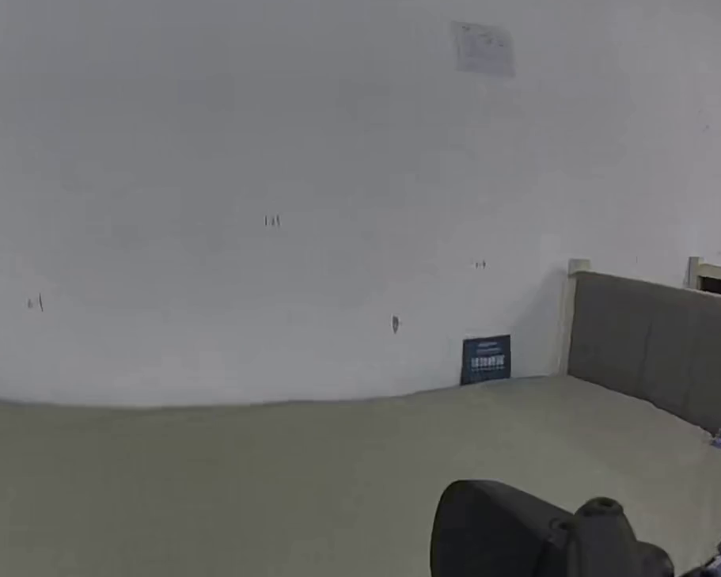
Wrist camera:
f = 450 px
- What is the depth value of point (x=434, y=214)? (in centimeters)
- 125.9 centimeters
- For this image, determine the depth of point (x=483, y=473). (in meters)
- 0.807 meters
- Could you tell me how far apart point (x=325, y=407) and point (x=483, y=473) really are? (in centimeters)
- 45.6 centimeters
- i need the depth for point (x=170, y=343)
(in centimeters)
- 107.3 centimeters
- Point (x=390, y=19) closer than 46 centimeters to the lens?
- no
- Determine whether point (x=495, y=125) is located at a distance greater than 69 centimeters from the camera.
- yes
